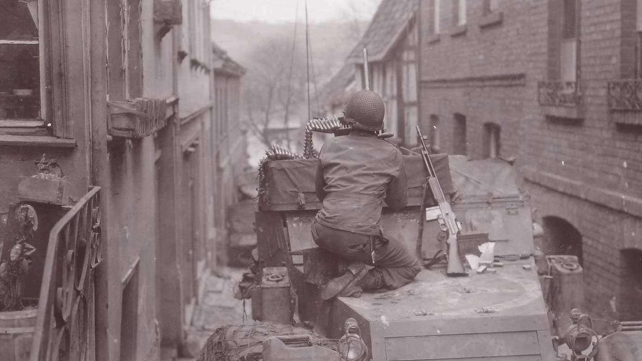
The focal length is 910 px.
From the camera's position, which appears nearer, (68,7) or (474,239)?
(68,7)

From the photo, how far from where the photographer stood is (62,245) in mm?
5157

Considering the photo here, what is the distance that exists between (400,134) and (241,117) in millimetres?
27443

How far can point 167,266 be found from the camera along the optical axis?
12.5 meters

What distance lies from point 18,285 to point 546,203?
8235 millimetres

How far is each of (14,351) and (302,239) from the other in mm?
2955

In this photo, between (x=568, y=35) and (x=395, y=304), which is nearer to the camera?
(x=395, y=304)

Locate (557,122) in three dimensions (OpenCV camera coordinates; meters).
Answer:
(3.04, -0.75, 11.65)

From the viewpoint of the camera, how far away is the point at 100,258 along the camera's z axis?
19.5ft

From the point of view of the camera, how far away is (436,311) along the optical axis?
5.65 m

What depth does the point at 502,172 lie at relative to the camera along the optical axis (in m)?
8.35

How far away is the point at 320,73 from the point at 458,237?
54228mm

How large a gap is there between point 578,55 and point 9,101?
738cm

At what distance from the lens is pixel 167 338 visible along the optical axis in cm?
1229

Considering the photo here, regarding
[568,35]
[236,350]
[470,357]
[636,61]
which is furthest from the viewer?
[568,35]

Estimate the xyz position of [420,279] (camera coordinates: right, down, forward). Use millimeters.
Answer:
(739, 731, 6705)

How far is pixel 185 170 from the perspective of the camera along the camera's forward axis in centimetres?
1510

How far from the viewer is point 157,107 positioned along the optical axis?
759 cm

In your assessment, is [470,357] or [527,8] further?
[527,8]

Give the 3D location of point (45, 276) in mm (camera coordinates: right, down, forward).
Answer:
(-1282, 449, 4233)

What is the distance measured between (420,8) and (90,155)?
45.6ft

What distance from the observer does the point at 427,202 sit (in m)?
7.67

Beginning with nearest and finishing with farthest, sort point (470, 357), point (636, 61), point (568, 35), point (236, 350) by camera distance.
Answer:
point (470, 357) → point (236, 350) → point (636, 61) → point (568, 35)
